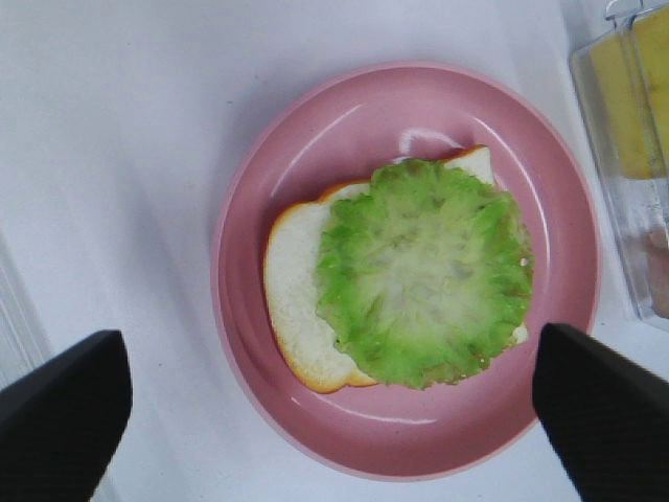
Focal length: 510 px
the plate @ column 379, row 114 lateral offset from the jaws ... 2.8 cm to the right
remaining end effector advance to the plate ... 17.5 cm
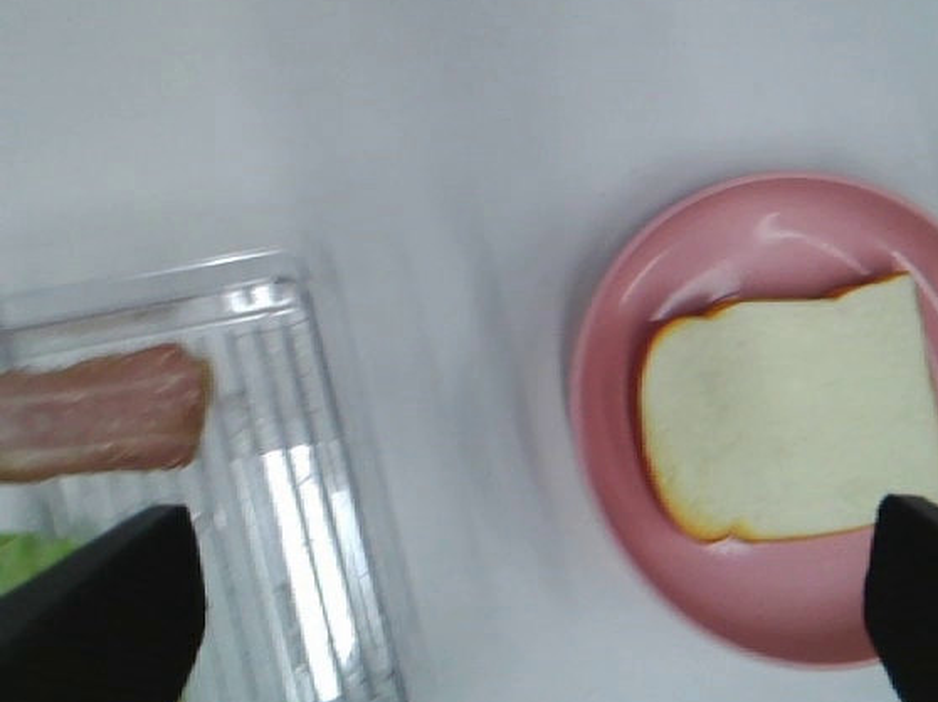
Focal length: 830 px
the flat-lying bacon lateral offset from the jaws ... 16.3 cm to the left
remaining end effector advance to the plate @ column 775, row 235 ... 26.1 cm
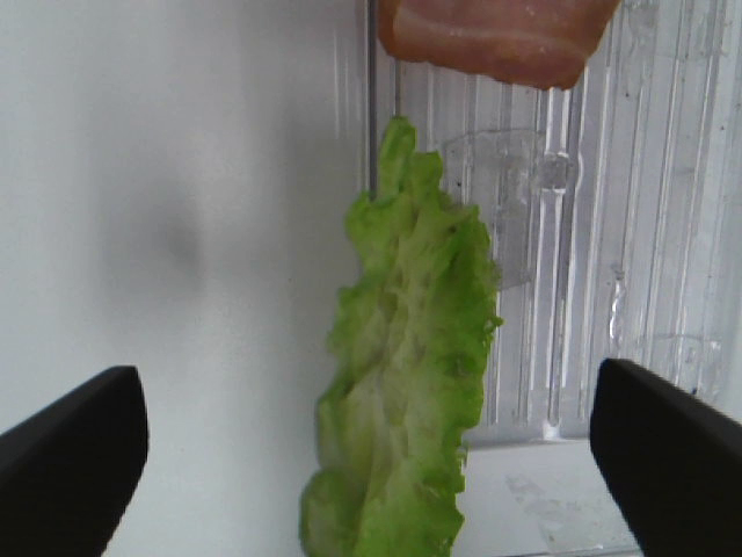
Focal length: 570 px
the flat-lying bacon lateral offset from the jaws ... 4.9 cm to the right
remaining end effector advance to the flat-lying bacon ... 7.3 cm
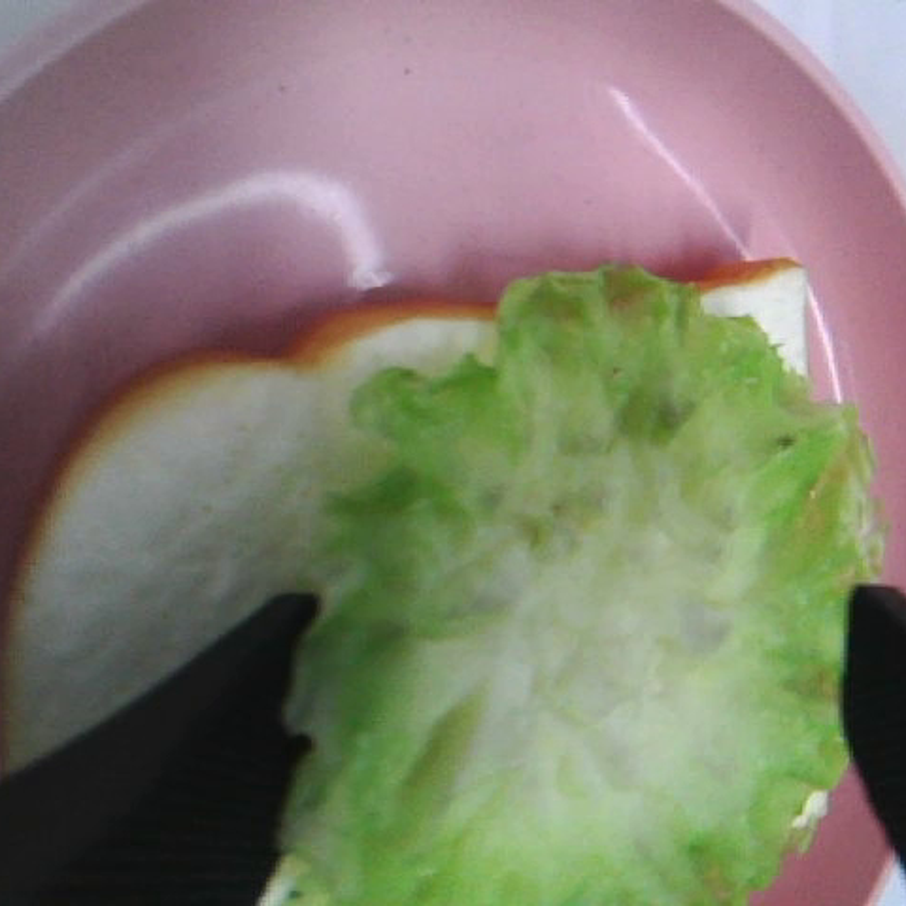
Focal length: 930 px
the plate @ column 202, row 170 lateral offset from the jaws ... 5.0 cm to the left
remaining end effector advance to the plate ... 2.7 cm
